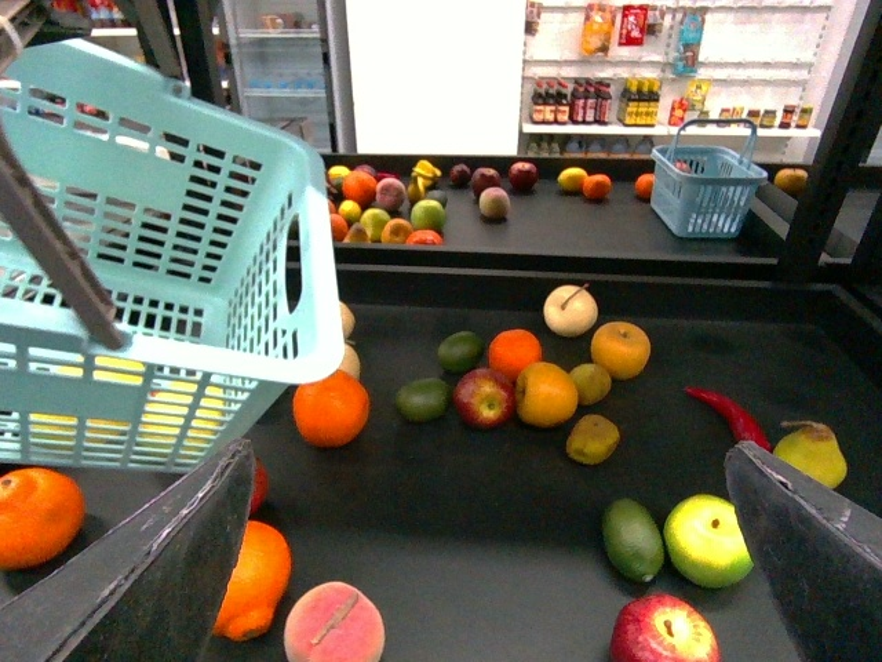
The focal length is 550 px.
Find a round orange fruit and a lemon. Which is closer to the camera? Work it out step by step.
Round orange fruit: at (546, 393), depth ≈ 71.4 cm
Lemon: at (571, 178), depth ≈ 167.3 cm
Comparison: 71.4 < 167.3
Answer: round orange fruit
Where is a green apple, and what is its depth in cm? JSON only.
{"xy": [706, 544], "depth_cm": 51.9}
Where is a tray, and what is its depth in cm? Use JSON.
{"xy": [500, 589], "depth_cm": 53.8}
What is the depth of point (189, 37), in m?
0.832
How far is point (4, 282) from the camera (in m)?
0.506
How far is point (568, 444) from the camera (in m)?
0.687
